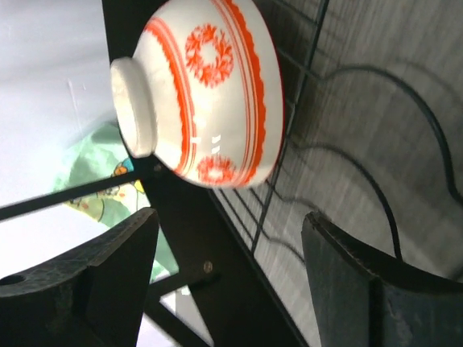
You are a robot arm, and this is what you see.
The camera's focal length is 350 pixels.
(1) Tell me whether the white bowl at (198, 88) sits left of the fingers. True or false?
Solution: true
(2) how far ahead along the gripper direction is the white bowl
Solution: About 42 mm.
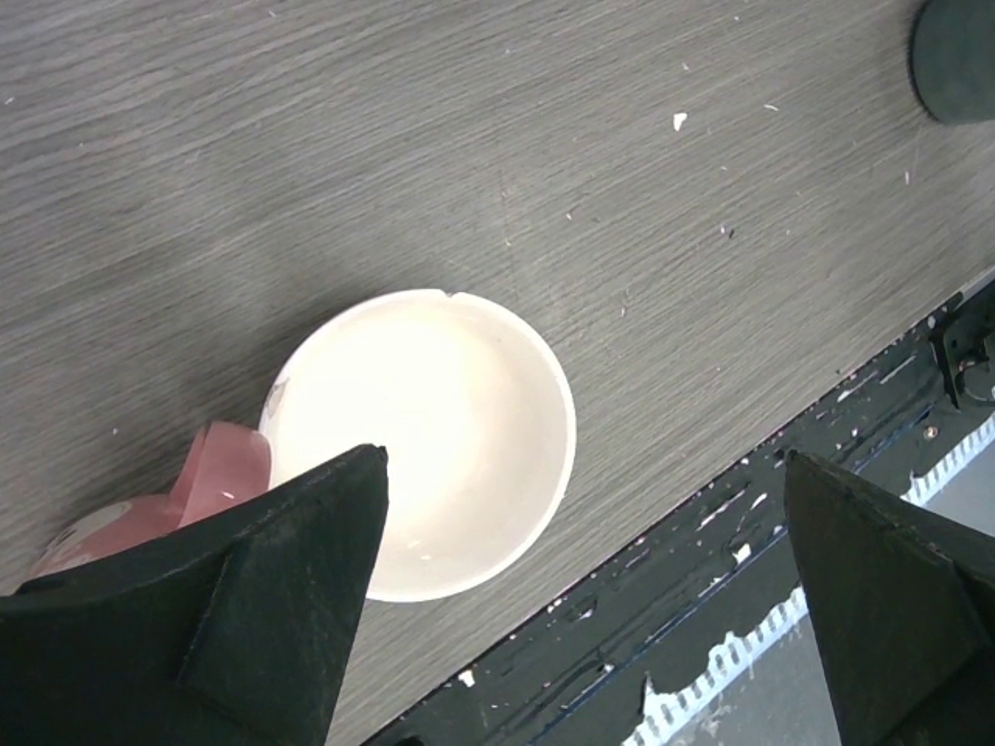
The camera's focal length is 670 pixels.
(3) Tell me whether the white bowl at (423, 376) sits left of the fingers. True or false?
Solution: true
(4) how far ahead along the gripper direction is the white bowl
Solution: About 103 mm.
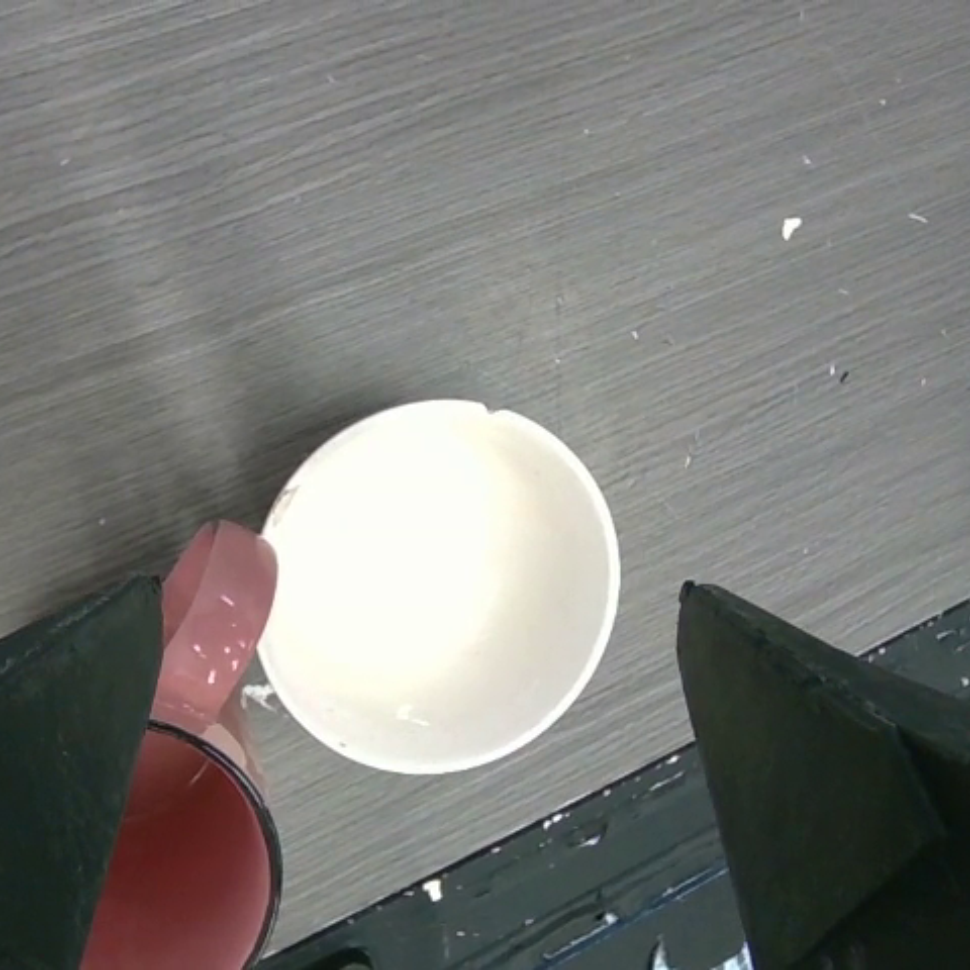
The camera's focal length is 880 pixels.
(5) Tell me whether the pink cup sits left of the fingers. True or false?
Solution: true
